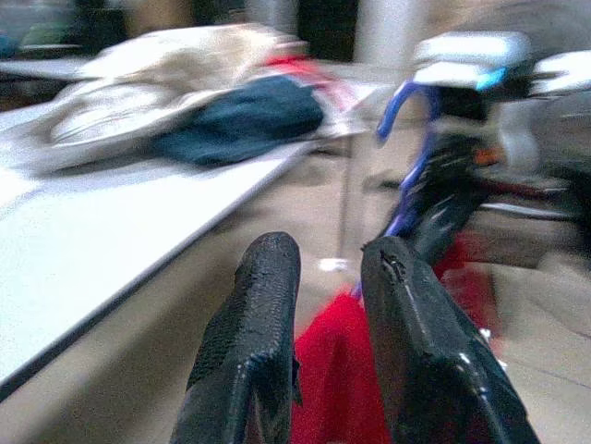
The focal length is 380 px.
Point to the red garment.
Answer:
(338,370)

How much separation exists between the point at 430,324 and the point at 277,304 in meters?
0.026

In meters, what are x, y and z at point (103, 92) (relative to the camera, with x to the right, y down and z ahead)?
(-0.311, -0.205, 0.577)

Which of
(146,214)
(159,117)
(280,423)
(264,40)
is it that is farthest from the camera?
(264,40)

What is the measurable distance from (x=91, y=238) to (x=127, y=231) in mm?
37

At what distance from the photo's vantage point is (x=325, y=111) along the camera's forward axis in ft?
2.404

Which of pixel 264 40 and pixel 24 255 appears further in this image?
pixel 264 40

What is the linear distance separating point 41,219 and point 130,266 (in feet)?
0.545

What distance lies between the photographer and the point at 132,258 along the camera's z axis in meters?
0.376

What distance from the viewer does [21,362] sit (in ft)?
0.891

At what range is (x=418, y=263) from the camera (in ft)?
0.259

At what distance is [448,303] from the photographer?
6.8 cm

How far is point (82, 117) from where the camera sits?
1.831ft

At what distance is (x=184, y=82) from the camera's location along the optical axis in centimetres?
70.3

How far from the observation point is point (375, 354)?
0.076m

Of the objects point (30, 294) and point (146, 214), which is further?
point (146, 214)

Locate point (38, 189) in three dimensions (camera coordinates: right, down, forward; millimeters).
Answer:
(-360, -48, 503)
